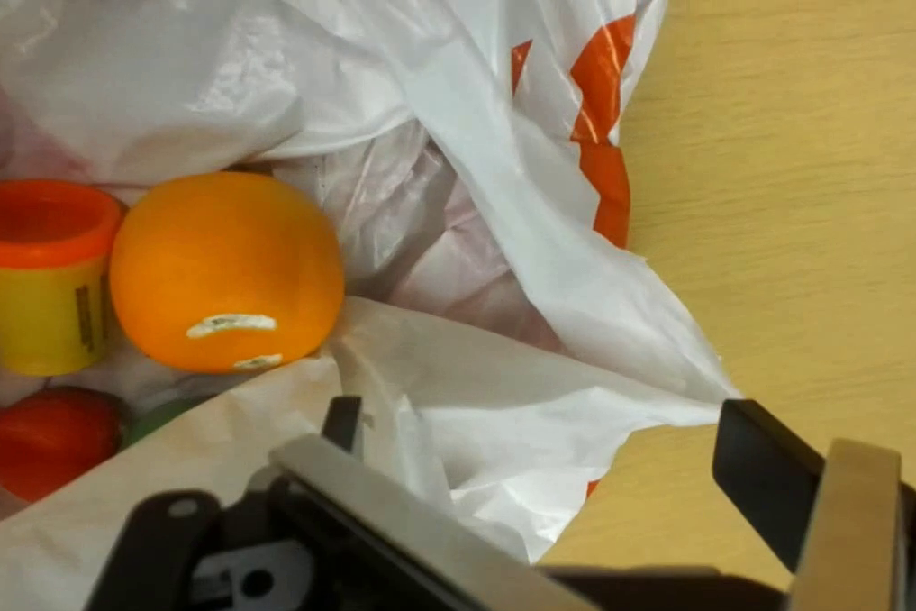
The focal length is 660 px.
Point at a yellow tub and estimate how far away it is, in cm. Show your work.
Pixel: (40, 312)
Edge pixels: (10, 371), (37, 180)
Span in the image = √((37 − 10)² + (371 − 180)²) = 193 px
Actual span ≈ 6.7 cm
Distance from the camera = focal length × actual span ÷ span in the image = 660 × 6.7 ÷ 193 = 22.9 cm
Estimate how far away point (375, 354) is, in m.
0.23
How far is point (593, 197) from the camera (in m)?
0.21
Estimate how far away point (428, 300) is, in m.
0.27
